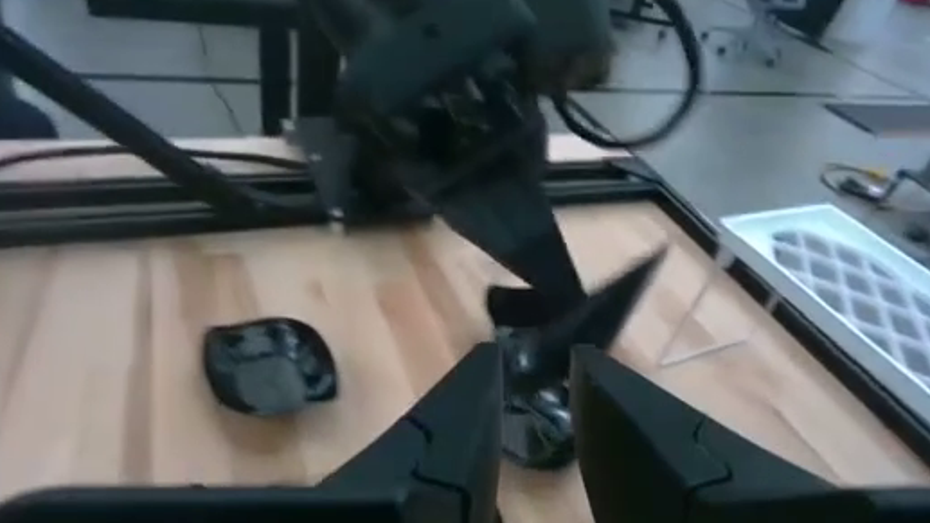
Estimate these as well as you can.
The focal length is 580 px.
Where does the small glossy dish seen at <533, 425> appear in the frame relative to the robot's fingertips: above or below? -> Below.
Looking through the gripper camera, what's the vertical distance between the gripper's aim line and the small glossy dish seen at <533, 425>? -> 19.2 cm down.
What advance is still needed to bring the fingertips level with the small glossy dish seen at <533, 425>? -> 25.0 cm.
